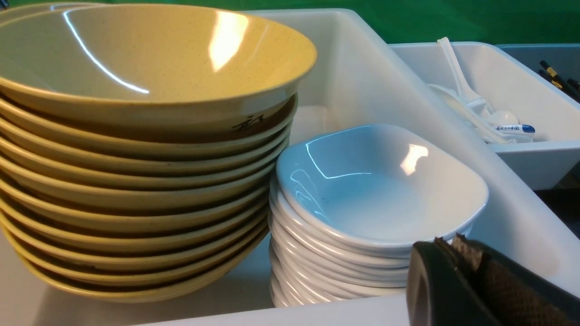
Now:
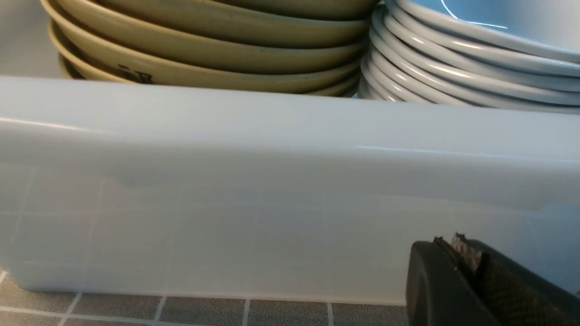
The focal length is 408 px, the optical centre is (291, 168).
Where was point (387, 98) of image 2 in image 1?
[289, 256]
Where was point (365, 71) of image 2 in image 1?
[272, 228]
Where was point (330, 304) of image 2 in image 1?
out of view
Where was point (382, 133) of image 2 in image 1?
out of view
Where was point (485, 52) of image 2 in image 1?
[346, 238]
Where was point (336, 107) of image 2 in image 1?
out of view
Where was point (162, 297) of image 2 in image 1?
out of view
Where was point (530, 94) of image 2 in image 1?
[382, 266]
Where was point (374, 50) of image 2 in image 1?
[275, 215]
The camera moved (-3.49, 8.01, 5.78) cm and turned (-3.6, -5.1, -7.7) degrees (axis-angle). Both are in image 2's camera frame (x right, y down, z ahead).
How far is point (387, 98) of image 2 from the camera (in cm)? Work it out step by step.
Match in image 1: (289, 256)
Lens distortion: small
Without the rotation = (289, 256) rotated by (3.6, 5.1, 7.7) degrees = (315, 231)
Parallax in y = 231 - 98 = 133 px
Pixels from centre = 231 - 168 = 63 px
Depth = (focal length * move down - pixels from centre * move ahead) / parallax = (408 * 8.01 - 63 * 5.78) / 133 = (3268.08 - 364.14) / 133 = 2903.94 / 133 = 21.8 cm
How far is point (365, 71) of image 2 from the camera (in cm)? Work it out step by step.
Match in image 1: (272, 228)
Lens distortion: small
Without the rotation = (272, 228) rotated by (3.6, 5.1, 7.7) degrees = (302, 201)
Parallax in y = 201 - 71 = 130 px
Pixels from centre = 201 - 168 = 33 px
Depth = (focal length * move down - pixels from centre * move ahead) / parallax = (408 * 8.01 - 33 * 5.78) / 130 = (3268.08 - 190.74) / 130 = 3077.34 / 130 = 23.7 cm
